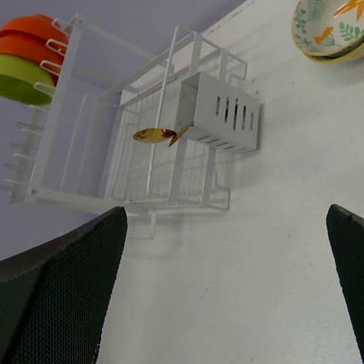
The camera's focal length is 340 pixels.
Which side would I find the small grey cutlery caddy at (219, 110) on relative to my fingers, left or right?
Left, I think.

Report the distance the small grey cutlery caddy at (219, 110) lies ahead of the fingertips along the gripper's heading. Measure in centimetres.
26.0 cm ahead.

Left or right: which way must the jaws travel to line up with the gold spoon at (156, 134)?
left

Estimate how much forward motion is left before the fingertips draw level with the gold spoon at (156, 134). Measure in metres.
Looks like 0.196 m.

